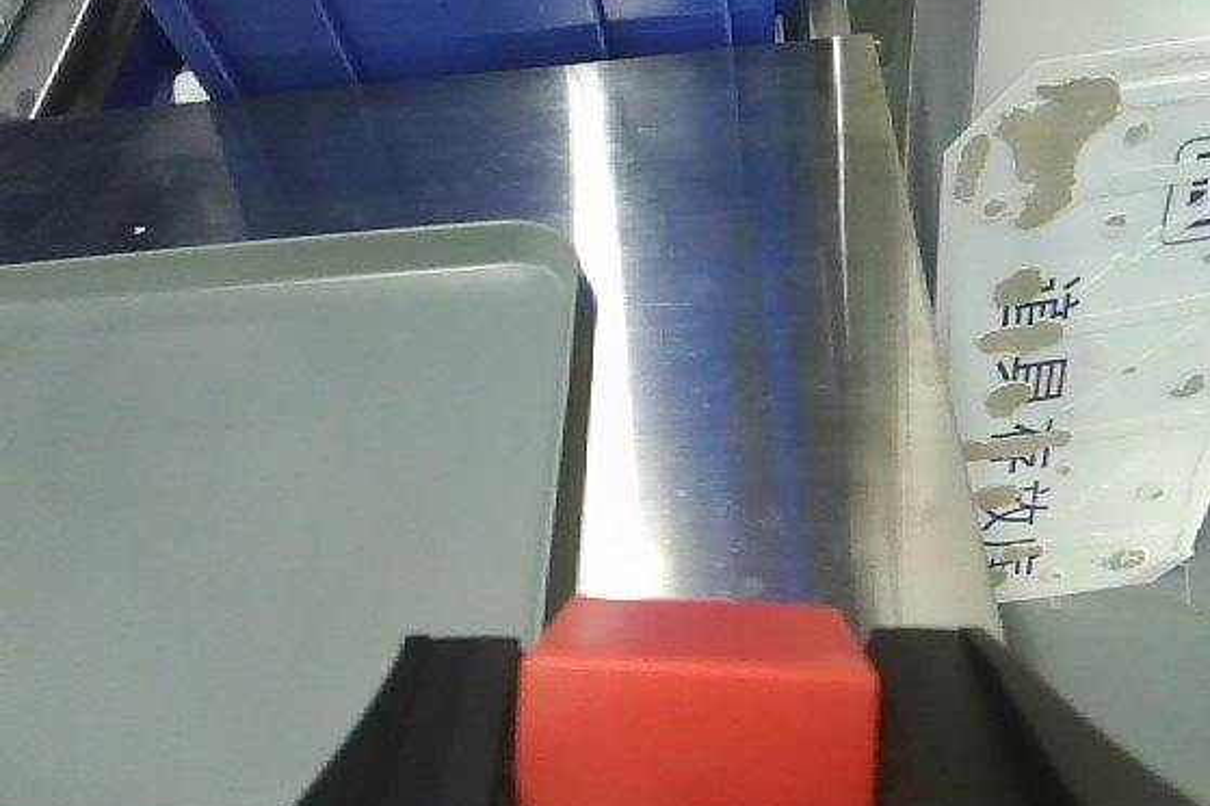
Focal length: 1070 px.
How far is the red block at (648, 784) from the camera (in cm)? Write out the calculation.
True size ≈ 3.2 cm
Edge pixels: (516, 784), (875, 784)
Size in pixels = 875 - 516 = 359 px
Distance = focal length · true size / size in pixels = 1070 · 3.2 / 359 = 9.5 cm
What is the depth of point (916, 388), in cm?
37.5
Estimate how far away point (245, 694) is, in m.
0.321
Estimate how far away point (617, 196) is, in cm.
47.5
